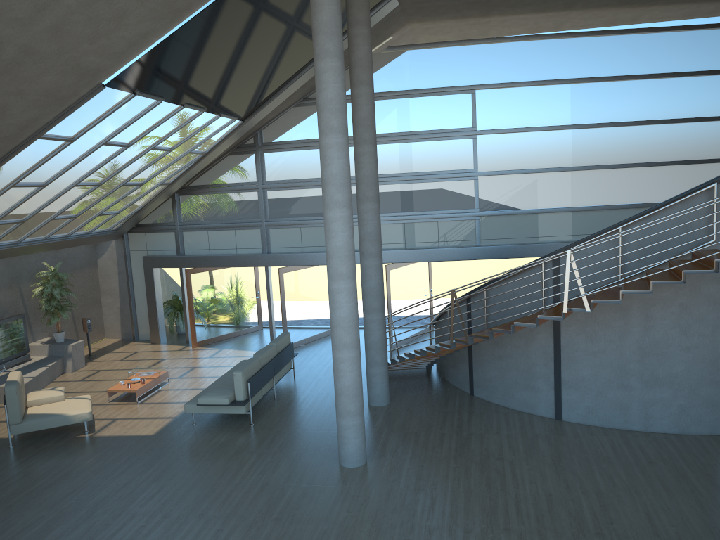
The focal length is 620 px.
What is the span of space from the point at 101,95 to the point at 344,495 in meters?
6.15

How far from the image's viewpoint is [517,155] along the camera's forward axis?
13657 millimetres

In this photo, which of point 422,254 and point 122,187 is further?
point 422,254

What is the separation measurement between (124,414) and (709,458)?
9.10 m

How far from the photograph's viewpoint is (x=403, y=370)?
41.4 feet

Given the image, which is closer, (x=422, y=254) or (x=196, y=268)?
(x=422, y=254)

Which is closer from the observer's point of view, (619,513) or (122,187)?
(619,513)

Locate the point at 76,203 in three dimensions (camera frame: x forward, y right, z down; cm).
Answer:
(1208, -548, -129)

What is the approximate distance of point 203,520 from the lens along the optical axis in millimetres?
7198

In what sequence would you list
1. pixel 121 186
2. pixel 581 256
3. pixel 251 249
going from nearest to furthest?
pixel 581 256
pixel 121 186
pixel 251 249

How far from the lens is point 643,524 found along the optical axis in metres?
6.61

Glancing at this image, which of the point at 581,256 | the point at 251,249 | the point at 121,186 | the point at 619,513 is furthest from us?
the point at 251,249

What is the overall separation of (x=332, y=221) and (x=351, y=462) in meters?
3.22

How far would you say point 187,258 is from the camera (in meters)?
15.3

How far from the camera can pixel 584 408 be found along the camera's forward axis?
30.6 ft

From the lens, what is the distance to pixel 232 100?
37.8 feet

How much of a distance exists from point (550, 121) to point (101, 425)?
10734 mm

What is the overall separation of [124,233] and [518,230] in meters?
9.85

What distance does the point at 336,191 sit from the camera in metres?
7.87

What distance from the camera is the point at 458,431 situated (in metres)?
9.37

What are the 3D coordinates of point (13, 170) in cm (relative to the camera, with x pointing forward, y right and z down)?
(909, -506, -145)

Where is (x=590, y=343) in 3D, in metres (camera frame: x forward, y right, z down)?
(9.13, 3.38, 1.08)

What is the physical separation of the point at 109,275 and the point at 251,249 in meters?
4.48
